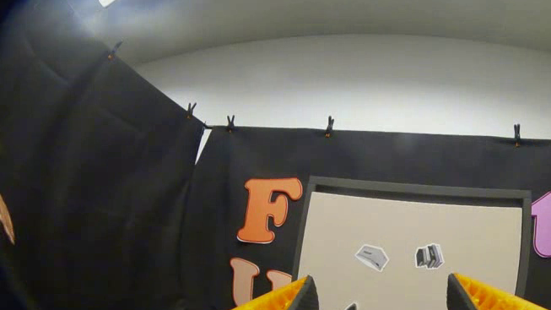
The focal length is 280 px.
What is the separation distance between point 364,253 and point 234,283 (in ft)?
2.538

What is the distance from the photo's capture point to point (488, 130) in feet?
3.826

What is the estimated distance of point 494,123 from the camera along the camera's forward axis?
3.816ft

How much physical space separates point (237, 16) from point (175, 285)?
2.084 metres

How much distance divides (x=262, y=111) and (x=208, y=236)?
102.8cm

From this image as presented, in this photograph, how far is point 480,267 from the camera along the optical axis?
0.939 feet

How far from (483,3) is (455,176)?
4.652 feet

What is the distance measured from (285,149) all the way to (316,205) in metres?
0.681

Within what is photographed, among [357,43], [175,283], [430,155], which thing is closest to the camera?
[430,155]

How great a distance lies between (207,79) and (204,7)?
2.349 feet

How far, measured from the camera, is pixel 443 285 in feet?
0.997

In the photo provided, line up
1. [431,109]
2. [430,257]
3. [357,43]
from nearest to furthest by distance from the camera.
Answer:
1. [430,257]
2. [431,109]
3. [357,43]

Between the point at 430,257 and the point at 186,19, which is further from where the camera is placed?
the point at 186,19

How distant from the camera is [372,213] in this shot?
0.404 m

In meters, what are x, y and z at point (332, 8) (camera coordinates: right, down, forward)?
(0.296, -1.175, 1.678)

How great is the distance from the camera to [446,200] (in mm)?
354

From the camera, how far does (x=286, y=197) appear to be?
39.88 inches

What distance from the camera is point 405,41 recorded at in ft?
5.369

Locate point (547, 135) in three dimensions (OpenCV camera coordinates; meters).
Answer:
(1.476, -0.150, 0.983)

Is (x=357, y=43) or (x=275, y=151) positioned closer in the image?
(x=275, y=151)

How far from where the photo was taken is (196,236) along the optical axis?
1123 mm

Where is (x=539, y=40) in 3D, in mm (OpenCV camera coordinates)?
(1713, -1005, 1110)

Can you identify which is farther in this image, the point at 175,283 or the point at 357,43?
the point at 357,43
